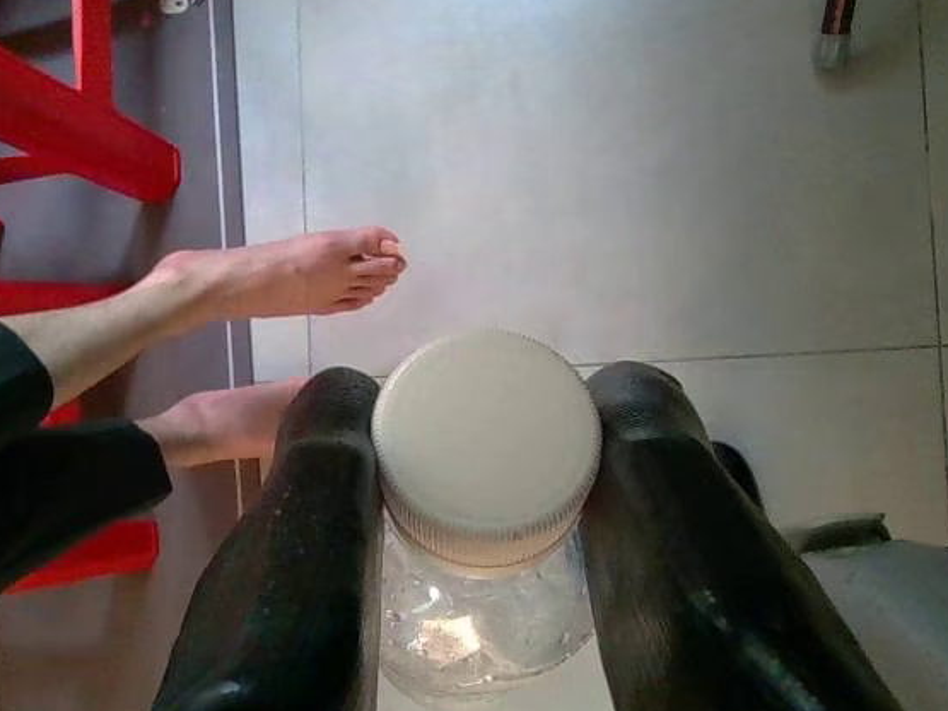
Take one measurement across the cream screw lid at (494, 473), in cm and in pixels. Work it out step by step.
True size ≈ 3.0 cm
Endpoints: (468, 334), (512, 568)
Size in the image = √((512 − 468)² + (568 − 334)²) = 238 px
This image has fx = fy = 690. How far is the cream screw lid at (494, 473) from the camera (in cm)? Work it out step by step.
Depth = focal length × true size ÷ size in the image = 690 × 3.0 ÷ 238 = 8.7 cm
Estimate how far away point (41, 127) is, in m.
0.651
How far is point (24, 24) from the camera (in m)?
0.867
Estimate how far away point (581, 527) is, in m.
0.093
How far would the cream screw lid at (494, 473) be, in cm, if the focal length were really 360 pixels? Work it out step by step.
Depth = focal length × true size ÷ size in the image = 360 × 3.0 ÷ 238 = 4.5 cm
